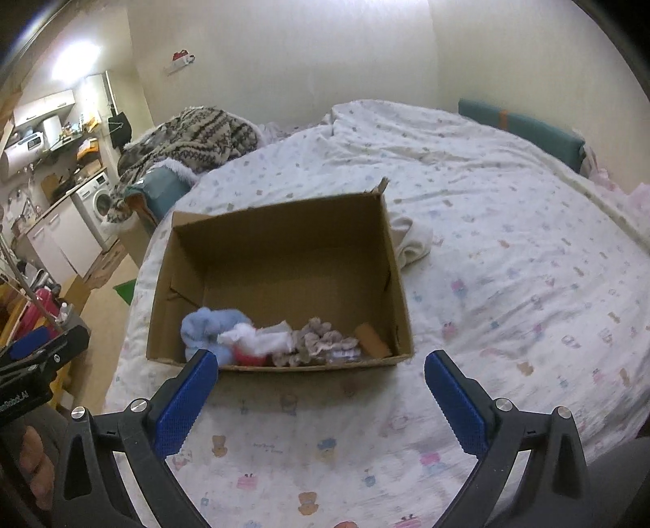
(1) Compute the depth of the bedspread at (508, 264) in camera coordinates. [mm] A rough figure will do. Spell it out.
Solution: three hundred twenty-five millimetres
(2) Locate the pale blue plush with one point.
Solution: (207, 329)
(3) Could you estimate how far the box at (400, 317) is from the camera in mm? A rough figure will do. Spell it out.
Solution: two hundred thirty millimetres
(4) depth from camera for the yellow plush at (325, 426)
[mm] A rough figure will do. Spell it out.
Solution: not found
